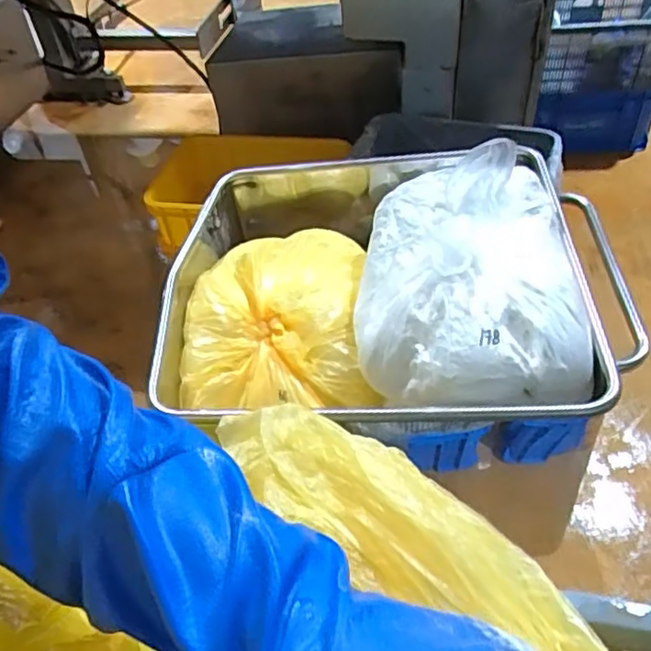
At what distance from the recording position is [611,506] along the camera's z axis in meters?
1.650

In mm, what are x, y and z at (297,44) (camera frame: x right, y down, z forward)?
(-114, -1123, 2444)

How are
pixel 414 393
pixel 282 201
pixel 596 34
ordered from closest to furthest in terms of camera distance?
pixel 414 393 < pixel 282 201 < pixel 596 34

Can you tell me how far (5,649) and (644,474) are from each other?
5.601 ft

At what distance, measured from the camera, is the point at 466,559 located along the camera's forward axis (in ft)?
1.208

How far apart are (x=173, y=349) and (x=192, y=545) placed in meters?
0.918

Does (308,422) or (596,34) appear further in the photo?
(596,34)

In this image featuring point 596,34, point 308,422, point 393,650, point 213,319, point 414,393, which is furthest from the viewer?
point 596,34

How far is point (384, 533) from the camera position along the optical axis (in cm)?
37.9

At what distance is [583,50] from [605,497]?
175.0cm

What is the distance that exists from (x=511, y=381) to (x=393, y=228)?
1.209 ft

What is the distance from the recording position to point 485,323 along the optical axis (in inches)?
34.87

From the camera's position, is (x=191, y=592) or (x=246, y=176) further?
(x=246, y=176)

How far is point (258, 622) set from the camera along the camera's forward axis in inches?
9.51

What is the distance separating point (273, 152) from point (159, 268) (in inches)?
39.82

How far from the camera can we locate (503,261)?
3.291 feet

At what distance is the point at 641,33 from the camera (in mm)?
2428

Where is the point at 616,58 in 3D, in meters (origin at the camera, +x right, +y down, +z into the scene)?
(1.168, -1.073, 2.469)

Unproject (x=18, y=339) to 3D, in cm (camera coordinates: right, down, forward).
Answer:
(-15.6, 0.7, 31.3)

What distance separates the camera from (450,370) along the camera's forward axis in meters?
0.879

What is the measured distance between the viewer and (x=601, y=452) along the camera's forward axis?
1.692 meters

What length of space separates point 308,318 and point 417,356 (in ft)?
0.785

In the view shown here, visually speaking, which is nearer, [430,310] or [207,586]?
[207,586]
